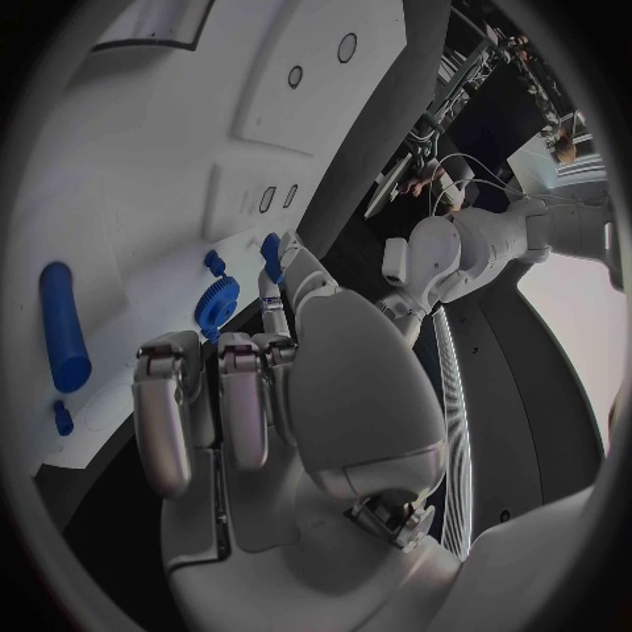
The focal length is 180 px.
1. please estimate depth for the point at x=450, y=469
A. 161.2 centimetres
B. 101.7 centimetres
B. 101.7 centimetres
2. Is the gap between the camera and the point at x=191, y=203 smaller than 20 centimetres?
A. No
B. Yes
B. Yes
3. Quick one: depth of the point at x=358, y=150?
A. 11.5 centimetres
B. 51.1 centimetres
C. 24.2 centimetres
C. 24.2 centimetres
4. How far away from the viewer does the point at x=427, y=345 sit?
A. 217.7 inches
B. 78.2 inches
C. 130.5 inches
B. 78.2 inches
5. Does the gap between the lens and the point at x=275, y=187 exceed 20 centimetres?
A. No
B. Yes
A. No
